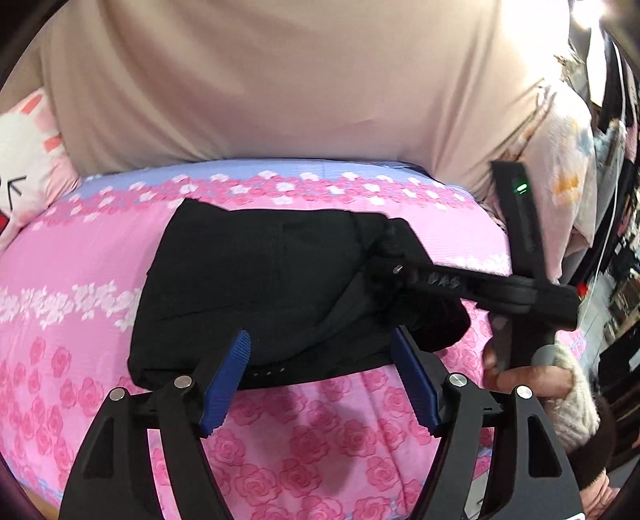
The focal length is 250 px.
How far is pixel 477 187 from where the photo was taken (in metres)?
0.679

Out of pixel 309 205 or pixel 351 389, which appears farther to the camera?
pixel 309 205

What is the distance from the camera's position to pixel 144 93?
311 millimetres

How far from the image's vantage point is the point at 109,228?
0.968ft

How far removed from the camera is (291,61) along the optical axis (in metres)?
0.334

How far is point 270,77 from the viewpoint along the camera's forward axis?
356mm

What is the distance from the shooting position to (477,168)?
620 millimetres

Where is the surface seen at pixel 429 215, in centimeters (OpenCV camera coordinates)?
(24.5, -11.8, 50.3)

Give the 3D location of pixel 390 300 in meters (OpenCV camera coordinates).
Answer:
(0.066, 0.030, 0.222)

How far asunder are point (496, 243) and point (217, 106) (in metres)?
0.699

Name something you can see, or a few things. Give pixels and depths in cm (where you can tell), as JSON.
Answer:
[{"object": "beige cloth", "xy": [280, 80], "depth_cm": 36.5}, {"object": "black pants", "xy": [256, 272], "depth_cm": 21.2}, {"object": "pink rose-print bed sheet", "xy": [100, 256]}]

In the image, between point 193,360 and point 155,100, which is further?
point 155,100

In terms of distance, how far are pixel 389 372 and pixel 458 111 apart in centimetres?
64.4

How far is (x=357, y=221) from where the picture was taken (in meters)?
0.281

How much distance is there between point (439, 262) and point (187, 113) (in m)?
0.564

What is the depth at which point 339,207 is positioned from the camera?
0.448 meters

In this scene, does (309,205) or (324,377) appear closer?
(324,377)

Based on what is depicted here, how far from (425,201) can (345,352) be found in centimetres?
49.0
